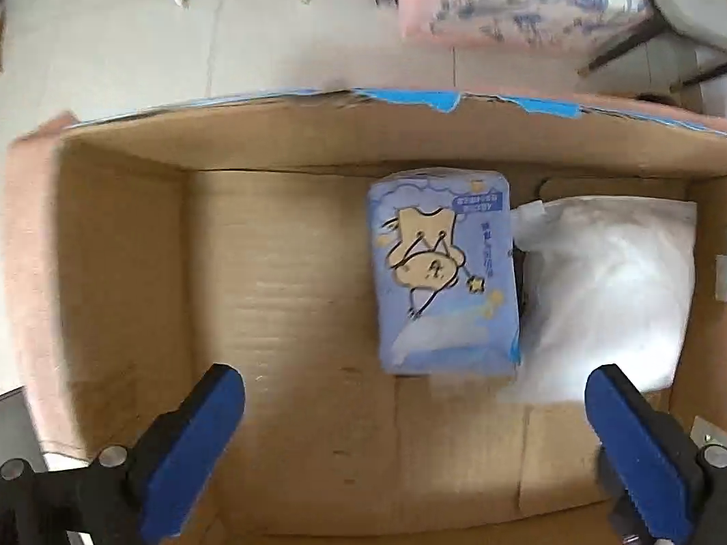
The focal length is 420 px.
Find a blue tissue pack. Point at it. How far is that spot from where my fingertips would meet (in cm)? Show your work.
Where the fingertips would meet: pixel (411, 353), depth ≈ 13.1 cm
Blue tissue pack: pixel (437, 226), depth ≈ 19.2 cm
Ahead = object depth − fingertip depth = 19.2 − 13.1 = 6.1 cm
Right of the fingertips ≈ 1.2 cm
Down from the fingertips ≈ -4.3 cm
Total distance = √(ahead² + right² + down²) = √(6.1² + 1.2² + (-4.3)²) = 7.6 cm
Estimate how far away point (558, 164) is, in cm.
20.7
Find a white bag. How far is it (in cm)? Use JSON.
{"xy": [608, 265], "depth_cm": 17.6}
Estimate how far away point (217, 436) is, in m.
0.086
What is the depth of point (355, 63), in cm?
89.9
